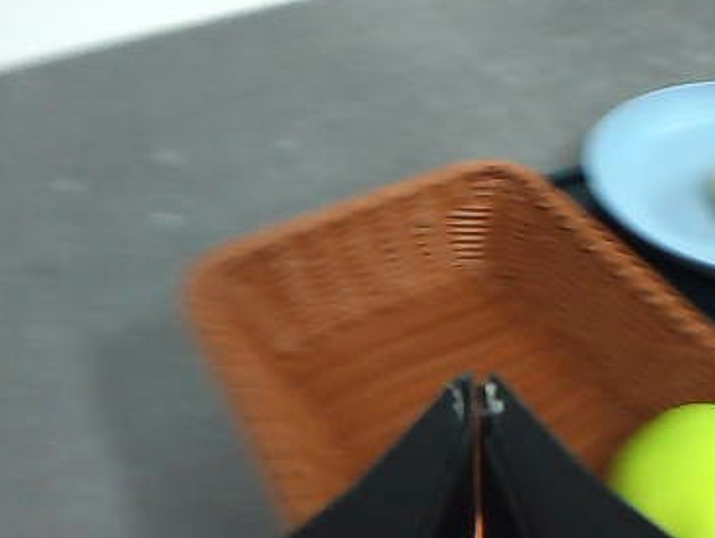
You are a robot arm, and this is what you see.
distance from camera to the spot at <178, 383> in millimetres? 469
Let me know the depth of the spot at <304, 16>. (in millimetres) 774
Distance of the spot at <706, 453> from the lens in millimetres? 303
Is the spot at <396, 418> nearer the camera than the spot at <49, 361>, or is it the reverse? spot at <396, 418>
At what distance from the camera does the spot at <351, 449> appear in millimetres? 413
